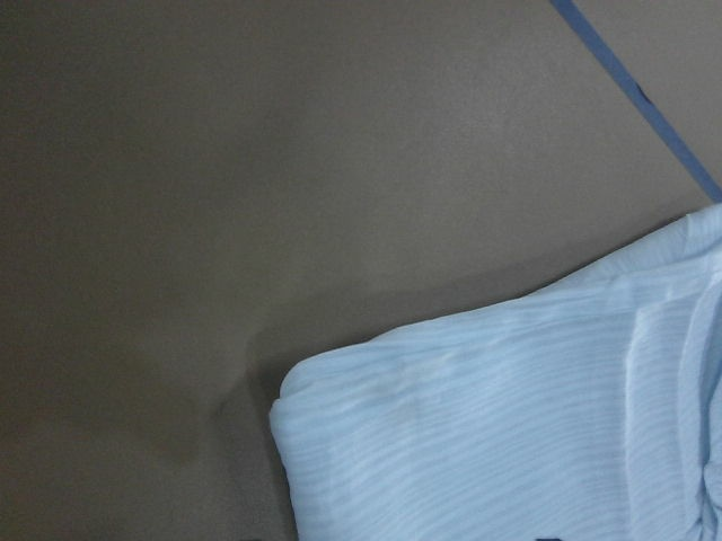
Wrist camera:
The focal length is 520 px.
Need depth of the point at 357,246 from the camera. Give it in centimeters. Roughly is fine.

Roughly 20 centimeters.

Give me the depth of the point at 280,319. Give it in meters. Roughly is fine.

Roughly 0.19 meters.

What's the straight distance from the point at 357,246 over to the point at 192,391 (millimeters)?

Roughly 77 millimeters.

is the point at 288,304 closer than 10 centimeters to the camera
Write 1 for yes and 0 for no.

0

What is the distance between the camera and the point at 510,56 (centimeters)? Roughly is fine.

Roughly 22 centimeters.

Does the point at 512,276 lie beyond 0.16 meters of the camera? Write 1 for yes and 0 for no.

1

